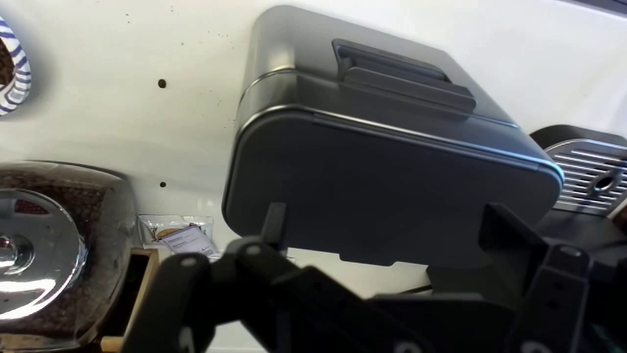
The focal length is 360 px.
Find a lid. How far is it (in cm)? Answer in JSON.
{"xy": [42, 246], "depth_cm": 35.8}
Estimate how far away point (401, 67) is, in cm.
30.1
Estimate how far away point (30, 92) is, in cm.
40.2
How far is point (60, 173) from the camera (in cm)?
41.9
